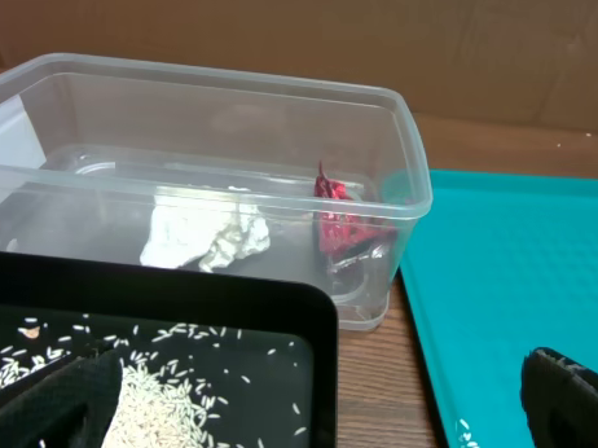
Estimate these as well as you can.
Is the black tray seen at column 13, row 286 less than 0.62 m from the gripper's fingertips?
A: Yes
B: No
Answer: A: Yes
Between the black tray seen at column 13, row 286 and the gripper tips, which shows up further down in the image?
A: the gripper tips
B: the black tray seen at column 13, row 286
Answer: A: the gripper tips
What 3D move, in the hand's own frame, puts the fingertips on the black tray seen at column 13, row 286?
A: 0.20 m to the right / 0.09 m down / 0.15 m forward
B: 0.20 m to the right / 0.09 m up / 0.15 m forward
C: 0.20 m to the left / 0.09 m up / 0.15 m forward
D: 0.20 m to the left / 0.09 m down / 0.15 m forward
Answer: D: 0.20 m to the left / 0.09 m down / 0.15 m forward
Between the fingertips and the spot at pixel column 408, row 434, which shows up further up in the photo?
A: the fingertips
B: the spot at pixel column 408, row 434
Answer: A: the fingertips
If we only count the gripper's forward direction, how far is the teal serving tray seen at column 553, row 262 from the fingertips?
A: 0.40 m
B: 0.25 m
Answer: B: 0.25 m
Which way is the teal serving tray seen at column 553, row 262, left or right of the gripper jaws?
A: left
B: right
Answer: B: right
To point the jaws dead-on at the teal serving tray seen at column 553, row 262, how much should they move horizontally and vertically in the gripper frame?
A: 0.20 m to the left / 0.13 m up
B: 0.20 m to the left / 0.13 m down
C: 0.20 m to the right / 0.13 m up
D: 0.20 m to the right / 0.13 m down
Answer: D: 0.20 m to the right / 0.13 m down
